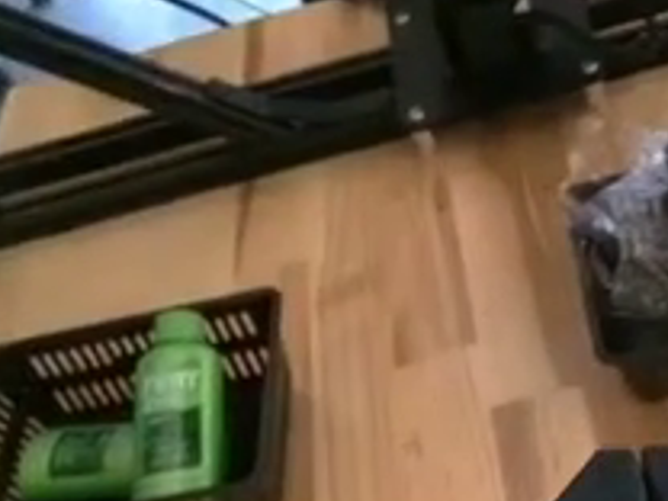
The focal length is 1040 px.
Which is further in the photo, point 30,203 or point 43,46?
point 30,203

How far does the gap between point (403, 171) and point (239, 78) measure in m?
0.18

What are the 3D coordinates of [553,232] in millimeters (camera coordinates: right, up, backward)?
(120, 10, -556)

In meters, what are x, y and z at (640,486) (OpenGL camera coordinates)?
(0.027, -0.021, -0.089)

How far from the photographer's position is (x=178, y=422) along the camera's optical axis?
484mm

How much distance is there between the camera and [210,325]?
1.740 ft

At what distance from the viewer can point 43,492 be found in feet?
1.70

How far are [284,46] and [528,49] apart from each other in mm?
217

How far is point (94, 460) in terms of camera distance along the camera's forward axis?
0.52m

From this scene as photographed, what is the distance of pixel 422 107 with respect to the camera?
2.059 ft

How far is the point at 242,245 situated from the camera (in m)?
0.64

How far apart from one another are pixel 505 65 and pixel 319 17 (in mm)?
202

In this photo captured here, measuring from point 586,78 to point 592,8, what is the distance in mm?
75

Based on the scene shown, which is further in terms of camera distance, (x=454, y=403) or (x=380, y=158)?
(x=380, y=158)

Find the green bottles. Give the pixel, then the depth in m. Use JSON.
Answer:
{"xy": [165, 409], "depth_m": 0.489}

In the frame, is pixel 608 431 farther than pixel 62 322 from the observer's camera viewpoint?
No

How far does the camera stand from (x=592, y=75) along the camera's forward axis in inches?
23.93

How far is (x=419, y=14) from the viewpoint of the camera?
68.6cm
